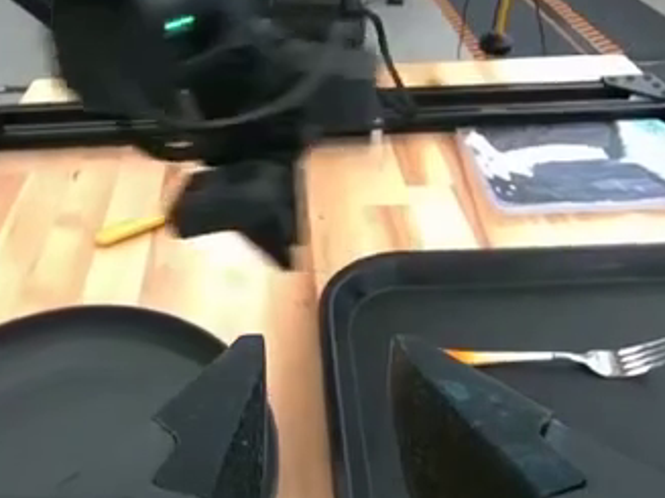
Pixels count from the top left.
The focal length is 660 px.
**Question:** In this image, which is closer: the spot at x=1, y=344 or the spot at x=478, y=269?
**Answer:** spot at x=1, y=344

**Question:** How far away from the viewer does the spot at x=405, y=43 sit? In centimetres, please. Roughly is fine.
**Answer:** 313

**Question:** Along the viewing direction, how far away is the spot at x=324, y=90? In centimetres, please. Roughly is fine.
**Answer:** 35

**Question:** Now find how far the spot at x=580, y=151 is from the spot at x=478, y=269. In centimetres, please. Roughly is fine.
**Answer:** 23

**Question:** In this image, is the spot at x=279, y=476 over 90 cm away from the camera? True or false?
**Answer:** False.

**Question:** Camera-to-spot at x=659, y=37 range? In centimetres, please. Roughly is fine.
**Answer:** 322

